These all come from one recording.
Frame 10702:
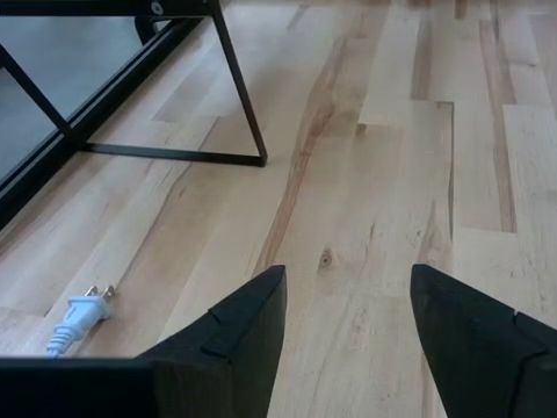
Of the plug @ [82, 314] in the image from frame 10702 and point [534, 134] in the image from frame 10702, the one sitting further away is point [534, 134] in the image from frame 10702.
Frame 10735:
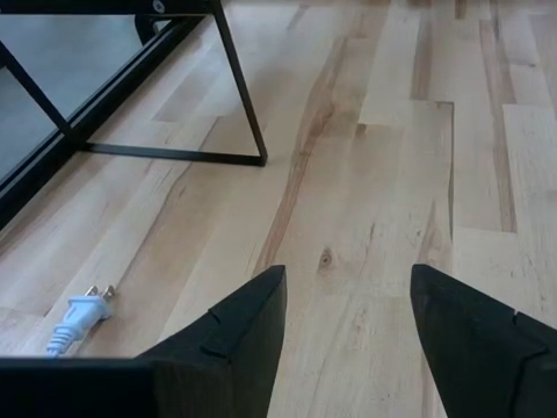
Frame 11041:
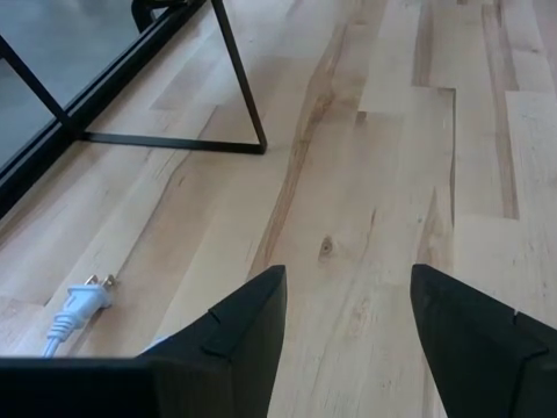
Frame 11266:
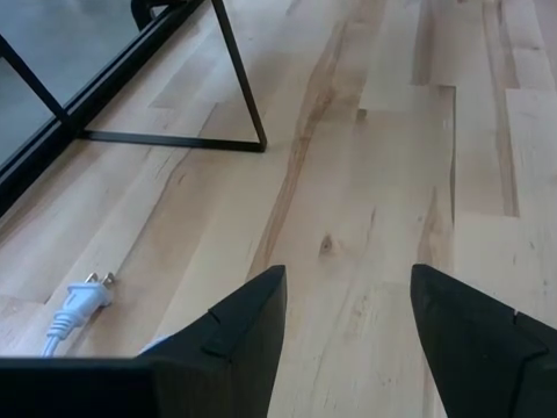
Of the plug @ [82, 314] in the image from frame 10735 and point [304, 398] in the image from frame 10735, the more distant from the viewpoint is the plug @ [82, 314] in the image from frame 10735.
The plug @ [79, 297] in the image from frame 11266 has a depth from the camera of 24.6 cm.
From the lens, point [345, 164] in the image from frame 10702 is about 31.8 cm away.
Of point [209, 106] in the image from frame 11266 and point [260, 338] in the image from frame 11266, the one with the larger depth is point [209, 106] in the image from frame 11266.
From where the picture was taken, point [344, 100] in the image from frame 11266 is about 35.9 cm away.
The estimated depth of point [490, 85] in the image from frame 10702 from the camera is 35.6 cm.
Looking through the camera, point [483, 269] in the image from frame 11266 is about 22.3 cm away.
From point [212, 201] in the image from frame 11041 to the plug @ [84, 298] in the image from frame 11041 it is 11.1 cm.
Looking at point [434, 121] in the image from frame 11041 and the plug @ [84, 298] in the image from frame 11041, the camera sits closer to the plug @ [84, 298] in the image from frame 11041.
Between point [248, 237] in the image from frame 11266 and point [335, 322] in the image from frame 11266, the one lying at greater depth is point [248, 237] in the image from frame 11266.
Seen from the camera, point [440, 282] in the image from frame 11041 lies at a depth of 8.7 cm.
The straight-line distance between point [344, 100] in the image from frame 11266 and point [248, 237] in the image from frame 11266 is 17.3 cm.
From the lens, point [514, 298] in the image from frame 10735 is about 21.5 cm away.
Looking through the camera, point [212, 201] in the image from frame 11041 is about 30.6 cm away.
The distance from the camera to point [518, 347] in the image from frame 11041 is 5.8 cm.
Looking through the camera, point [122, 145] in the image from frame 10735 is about 38.9 cm away.
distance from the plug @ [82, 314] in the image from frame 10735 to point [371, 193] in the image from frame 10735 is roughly 21.5 cm
